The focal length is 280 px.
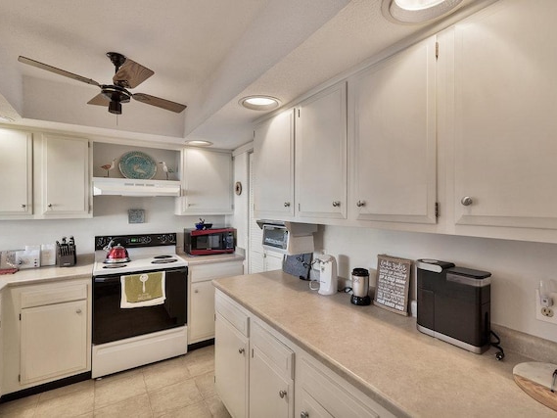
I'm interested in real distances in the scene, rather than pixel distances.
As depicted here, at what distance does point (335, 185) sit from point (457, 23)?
2.85 ft

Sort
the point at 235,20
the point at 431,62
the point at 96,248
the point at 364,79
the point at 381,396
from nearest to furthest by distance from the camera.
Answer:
the point at 381,396, the point at 431,62, the point at 364,79, the point at 235,20, the point at 96,248

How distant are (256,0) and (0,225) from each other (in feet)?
10.0

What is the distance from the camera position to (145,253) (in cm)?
327

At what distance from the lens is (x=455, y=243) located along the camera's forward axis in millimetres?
1317

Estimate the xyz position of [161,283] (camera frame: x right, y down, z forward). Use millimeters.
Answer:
(-1134, 724, 2802)

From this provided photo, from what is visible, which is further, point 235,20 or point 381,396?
point 235,20

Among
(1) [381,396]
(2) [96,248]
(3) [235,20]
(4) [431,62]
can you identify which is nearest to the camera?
(1) [381,396]

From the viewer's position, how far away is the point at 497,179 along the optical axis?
91 centimetres

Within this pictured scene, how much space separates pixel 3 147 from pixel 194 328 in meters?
2.39

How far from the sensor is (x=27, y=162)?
8.68ft

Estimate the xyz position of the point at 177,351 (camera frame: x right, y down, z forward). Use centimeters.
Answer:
(-102, 146, 294)

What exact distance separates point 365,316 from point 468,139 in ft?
3.24

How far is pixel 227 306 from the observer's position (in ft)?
6.67

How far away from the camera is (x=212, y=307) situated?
3.13 metres

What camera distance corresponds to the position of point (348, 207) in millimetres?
1518

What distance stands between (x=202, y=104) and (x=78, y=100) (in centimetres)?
109

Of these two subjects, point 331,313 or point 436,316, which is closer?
point 436,316

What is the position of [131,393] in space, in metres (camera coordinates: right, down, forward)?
(-1.23, 1.55, 2.43)

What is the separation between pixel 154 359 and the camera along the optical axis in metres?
2.83

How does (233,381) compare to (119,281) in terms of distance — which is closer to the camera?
(233,381)

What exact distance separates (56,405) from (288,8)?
3.23 metres

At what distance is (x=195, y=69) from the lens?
221cm
